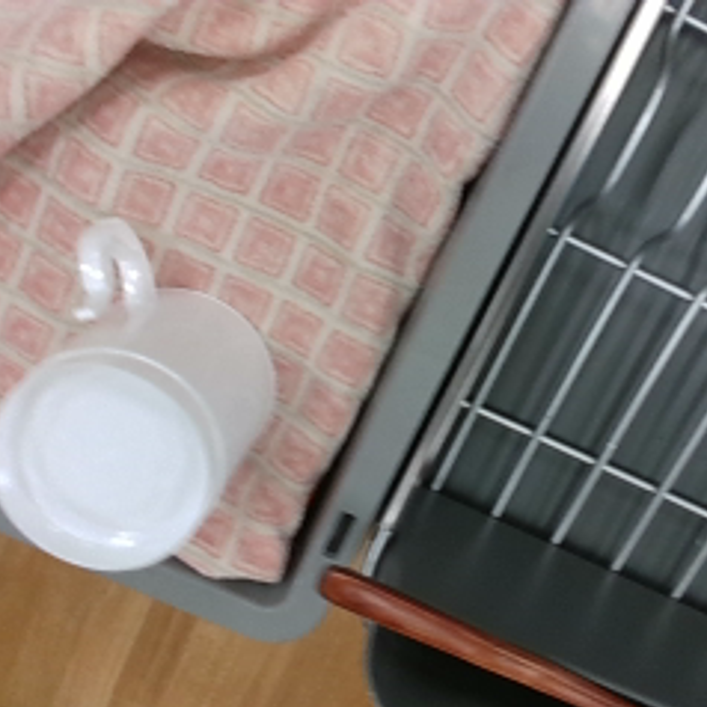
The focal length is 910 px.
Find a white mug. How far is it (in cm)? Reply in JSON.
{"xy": [117, 447], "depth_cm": 27.3}
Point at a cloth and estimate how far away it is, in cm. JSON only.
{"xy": [289, 147], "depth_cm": 31.4}
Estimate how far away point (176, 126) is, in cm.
30.1
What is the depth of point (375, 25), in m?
0.285
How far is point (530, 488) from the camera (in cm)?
41.8
